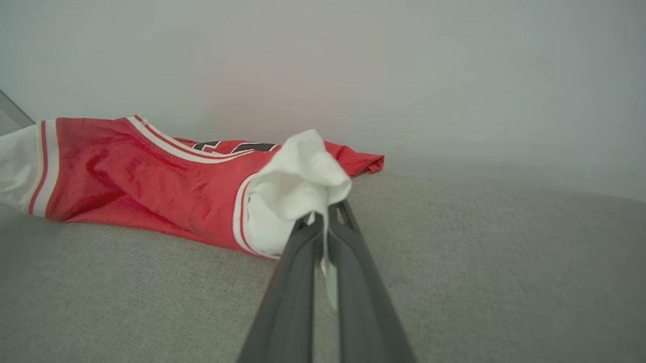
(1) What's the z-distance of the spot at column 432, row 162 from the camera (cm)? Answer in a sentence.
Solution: I'd say 44.5 cm.
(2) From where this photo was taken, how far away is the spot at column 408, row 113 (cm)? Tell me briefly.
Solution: Around 38.7 cm.
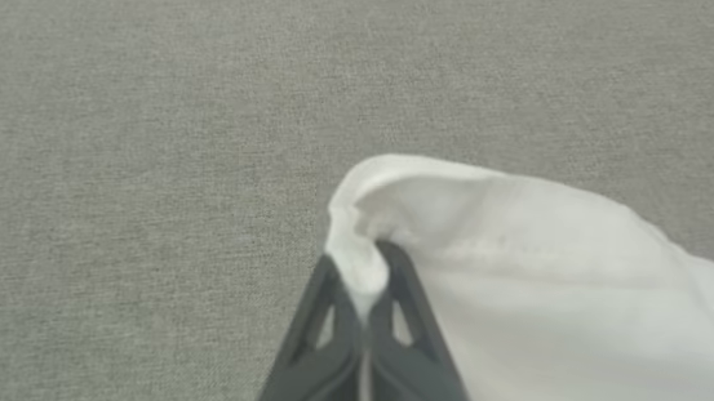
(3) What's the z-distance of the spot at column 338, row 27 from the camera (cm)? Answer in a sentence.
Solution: I'd say 31.0 cm.
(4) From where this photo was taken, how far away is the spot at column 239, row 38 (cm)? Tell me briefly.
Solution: Around 30.6 cm.
